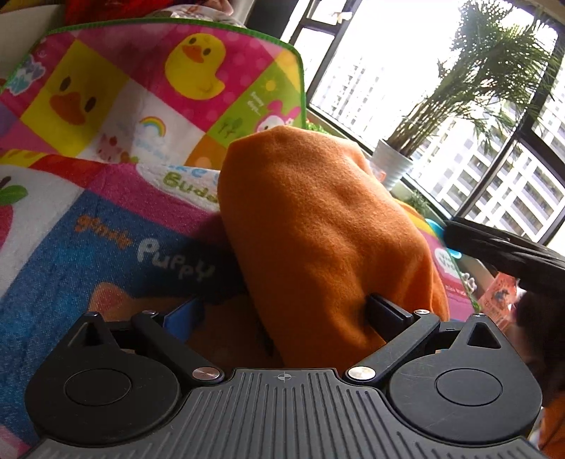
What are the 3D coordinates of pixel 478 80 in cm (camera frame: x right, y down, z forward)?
(132.4, -103.5, 118.7)

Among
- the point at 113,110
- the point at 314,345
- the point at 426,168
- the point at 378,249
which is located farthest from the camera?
the point at 426,168

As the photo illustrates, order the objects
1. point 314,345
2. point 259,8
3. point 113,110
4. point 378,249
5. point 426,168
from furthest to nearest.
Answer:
point 426,168
point 259,8
point 113,110
point 378,249
point 314,345

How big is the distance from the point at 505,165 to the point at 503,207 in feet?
1.066

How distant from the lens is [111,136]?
383 millimetres

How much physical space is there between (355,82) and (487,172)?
1554 millimetres

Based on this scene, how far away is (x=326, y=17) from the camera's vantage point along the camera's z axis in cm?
221.5

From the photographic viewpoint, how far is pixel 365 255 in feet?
0.463

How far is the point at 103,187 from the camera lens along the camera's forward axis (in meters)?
0.199

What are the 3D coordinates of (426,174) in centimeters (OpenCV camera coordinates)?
(120.1, -49.3, 193.9)

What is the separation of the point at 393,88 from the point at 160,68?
2334mm

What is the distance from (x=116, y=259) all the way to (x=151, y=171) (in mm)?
111

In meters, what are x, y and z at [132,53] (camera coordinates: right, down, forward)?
(-0.266, -0.319, 0.331)

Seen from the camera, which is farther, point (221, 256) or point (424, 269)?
point (221, 256)

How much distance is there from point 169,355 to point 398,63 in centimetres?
267.9

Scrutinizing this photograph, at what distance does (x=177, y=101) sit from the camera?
1.304 ft

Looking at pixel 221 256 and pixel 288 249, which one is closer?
pixel 288 249

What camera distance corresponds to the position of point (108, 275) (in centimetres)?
15.5

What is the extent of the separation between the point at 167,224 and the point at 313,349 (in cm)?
15.8

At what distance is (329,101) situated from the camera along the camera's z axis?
2.584 meters

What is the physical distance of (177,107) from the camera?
0.404 meters

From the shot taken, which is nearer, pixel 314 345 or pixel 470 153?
pixel 314 345

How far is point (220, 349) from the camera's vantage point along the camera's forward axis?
15.6cm
